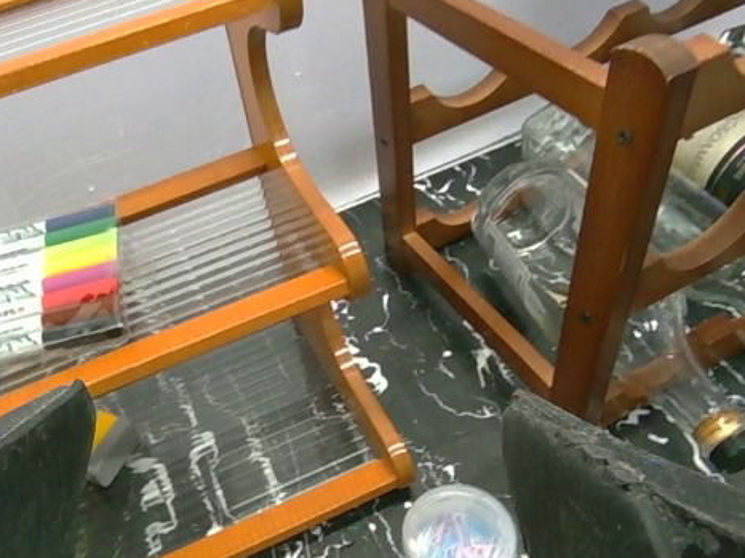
Sorting the black cap located at (x=741, y=451) and the bottle located at (x=525, y=224) by pixel row counted from the top, largest first, which ends up first in the list: the bottle located at (x=525, y=224) or the black cap located at (x=741, y=451)? the black cap
Considering only the black cap located at (x=741, y=451) and the bottle located at (x=525, y=224), is the bottle located at (x=525, y=224) in the background or the foreground? the background
If you push the black cap located at (x=741, y=451) sideways from its left side, as seen from the camera, does it move toward the gripper or away from the gripper? away from the gripper
To nest the bottle located at (x=525, y=224) onto the black cap located at (x=741, y=451), which horizontal direction must the bottle located at (x=525, y=224) move as the camera sees it: left or right? right
Which side edge of the image is the bottle located at (x=525, y=224) close to, right or left? right
Which of the bottle located at (x=525, y=224) or the black cap located at (x=741, y=451) sits with a smaller gap to the image's upper border? the bottle
